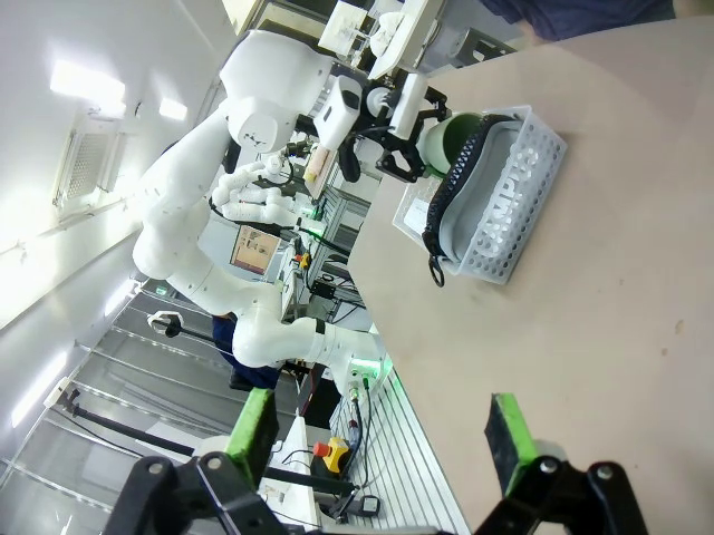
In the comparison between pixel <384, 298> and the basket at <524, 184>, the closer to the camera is the basket at <524, 184>.
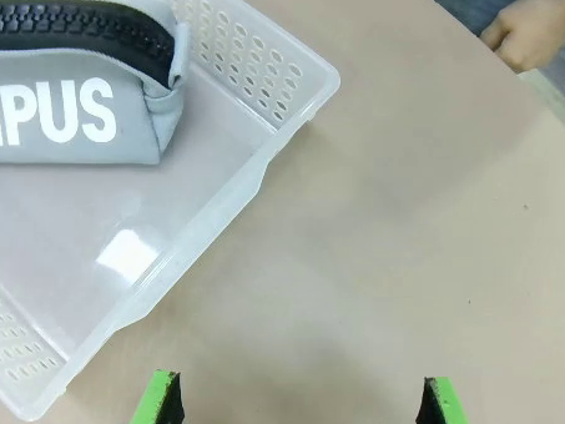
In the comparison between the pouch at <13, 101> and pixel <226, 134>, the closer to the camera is the pouch at <13, 101>.
